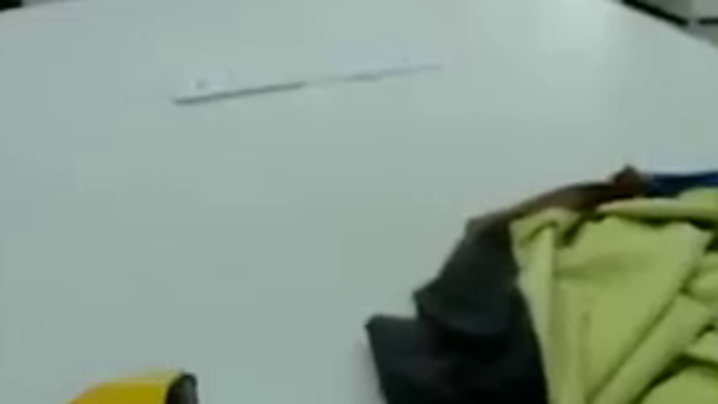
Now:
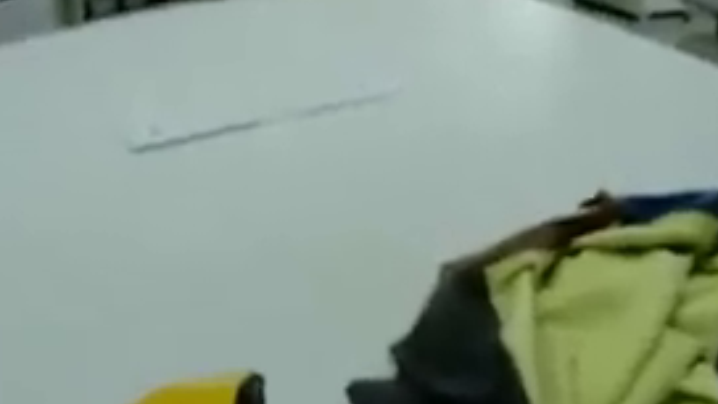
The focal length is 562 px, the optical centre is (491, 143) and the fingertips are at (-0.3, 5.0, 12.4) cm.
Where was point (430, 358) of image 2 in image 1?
[450, 302]
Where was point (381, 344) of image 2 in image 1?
[406, 290]
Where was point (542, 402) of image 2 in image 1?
[551, 351]
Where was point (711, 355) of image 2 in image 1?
out of view
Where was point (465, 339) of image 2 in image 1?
[485, 286]
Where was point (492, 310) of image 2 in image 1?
[512, 261]
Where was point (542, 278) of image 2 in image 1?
[564, 237]
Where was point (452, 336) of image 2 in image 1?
[472, 283]
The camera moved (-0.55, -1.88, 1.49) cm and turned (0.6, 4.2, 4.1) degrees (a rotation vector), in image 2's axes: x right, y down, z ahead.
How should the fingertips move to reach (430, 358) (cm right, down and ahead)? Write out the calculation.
Same point in image 1: (450, 302)
Lens distortion: too large to triangulate
Depth: about 23.9 cm
Right of the camera: about -2.7 cm
Down from the camera: about 9.7 cm
Offset = (right, down, depth) - fingertips = (-2.7, 9.7, 23.9) - (-0.3, 5.0, 12.4) = (-2.4, 4.7, 11.5) cm
Would the fingertips close on that exact spot? no
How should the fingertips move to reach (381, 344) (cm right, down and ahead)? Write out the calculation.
Same point in image 1: (406, 290)
Lens distortion: too large to triangulate
Depth: about 27.9 cm
Right of the camera: about -5.8 cm
Down from the camera: about 10.6 cm
Offset = (right, down, depth) - fingertips = (-5.8, 10.6, 27.9) - (-0.3, 5.0, 12.4) = (-5.5, 5.6, 15.5) cm
Would the fingertips close on that exact spot? no
